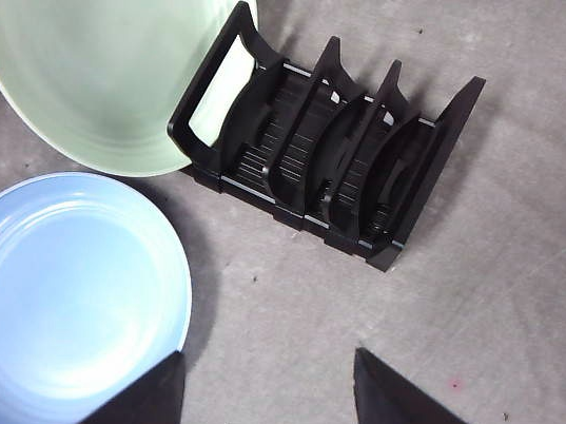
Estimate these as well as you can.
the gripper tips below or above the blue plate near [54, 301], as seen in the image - below
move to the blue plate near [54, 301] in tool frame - left by 16.4cm, down by 9.6cm, forward by 22.4cm
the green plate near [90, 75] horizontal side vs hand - left
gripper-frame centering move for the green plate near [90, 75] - left by 11.8cm, up by 6.7cm
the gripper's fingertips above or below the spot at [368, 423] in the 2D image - above
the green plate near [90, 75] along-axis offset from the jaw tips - 23.4cm
